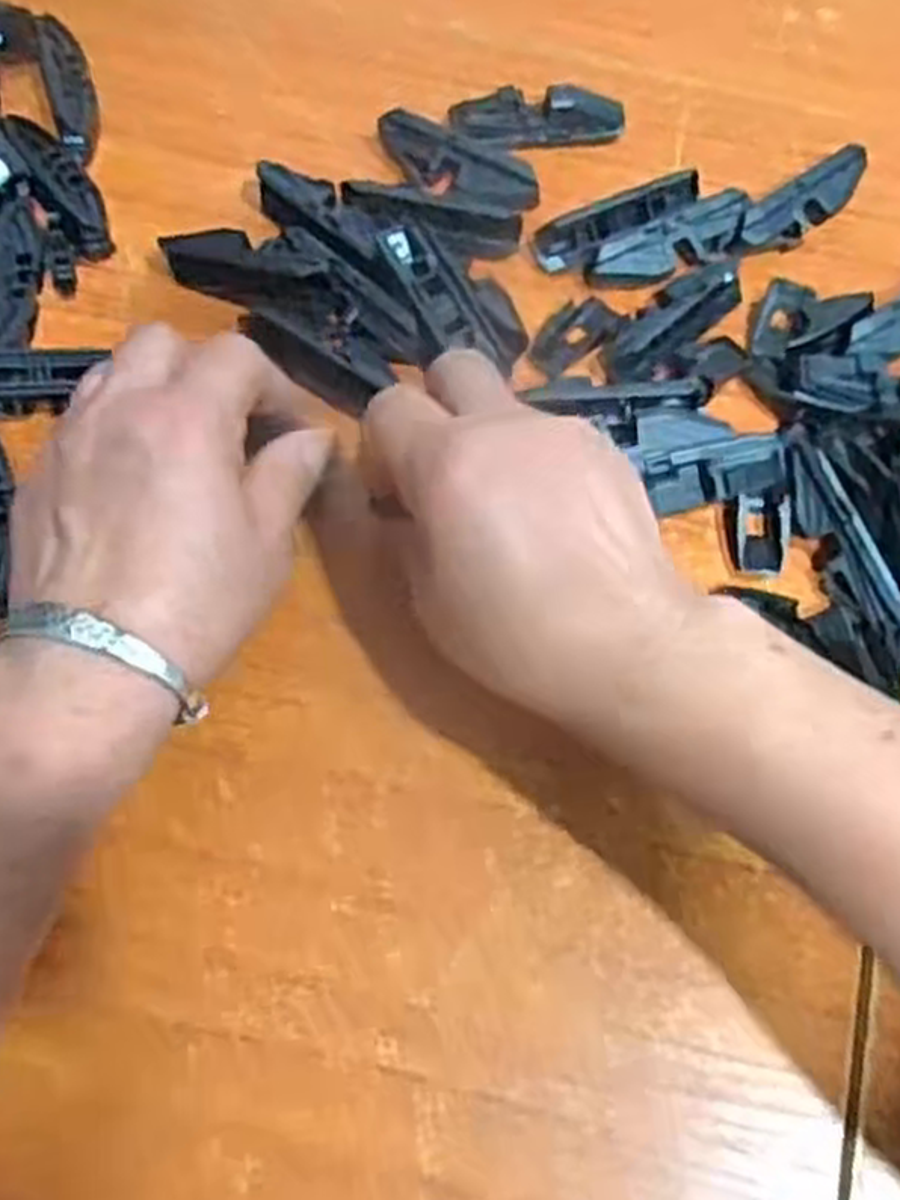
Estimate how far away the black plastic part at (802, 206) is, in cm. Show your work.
Endpoints: (737, 245), (866, 167)
Real size ≈ 6.3 cm
Apparent size = sqrt((866 - 737)^2 + (245 - 167)^2) = 151 px
Focal length ≈ 1170 px
Depth = focal length * real size / apparent size = 1170 * 6.3 / 151 = 48.8 cm
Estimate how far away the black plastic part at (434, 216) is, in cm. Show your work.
Endpoints: (341, 195), (520, 238)
Real size ≈ 7.4 cm
Apparent size = sqrt((520 - 341)^2 + (238 - 195)^2) = 184 px
Depth = focal length * real size / apparent size = 1170 * 7.4 / 184 = 47.1 cm
